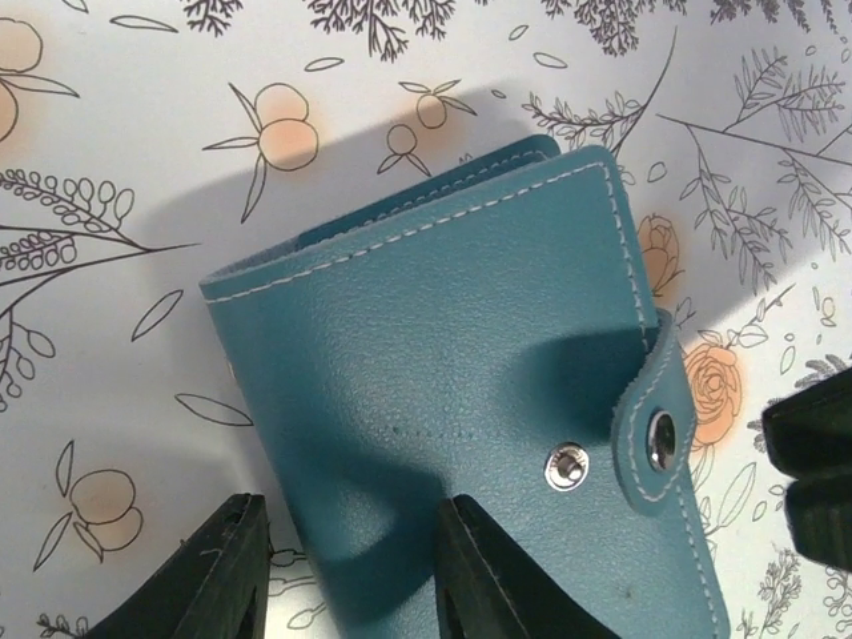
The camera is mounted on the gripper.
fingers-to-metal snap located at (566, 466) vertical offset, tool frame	Up: 6 mm
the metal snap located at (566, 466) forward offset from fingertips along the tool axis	8 mm
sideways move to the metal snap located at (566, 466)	Right: 37 mm
